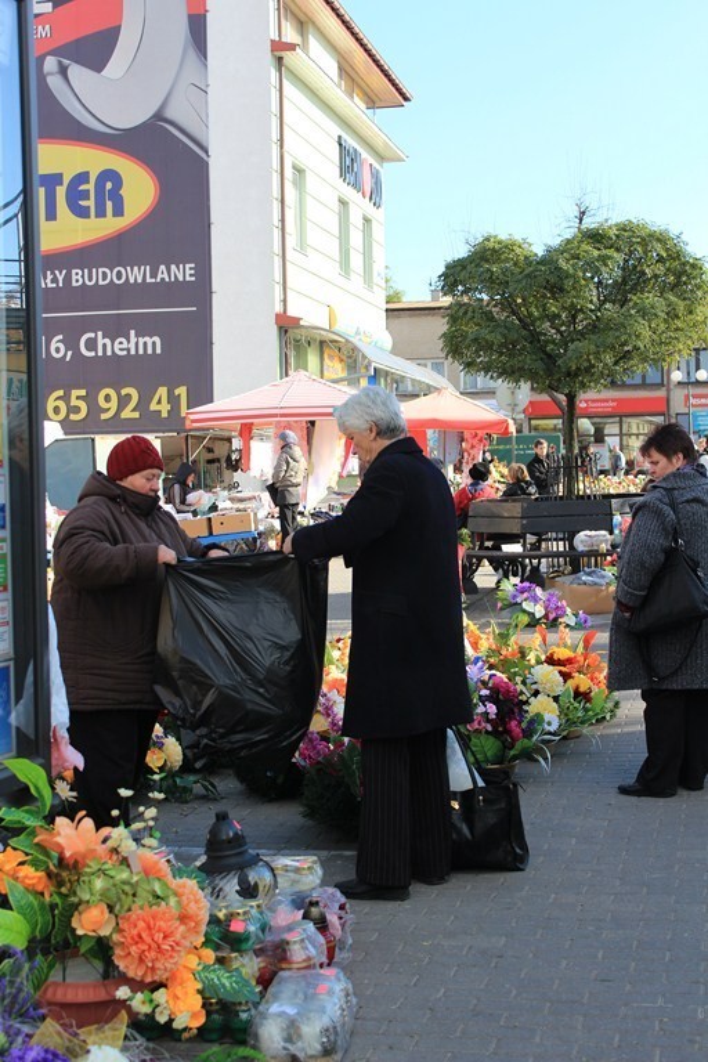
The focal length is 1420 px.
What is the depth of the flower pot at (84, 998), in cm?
362.5
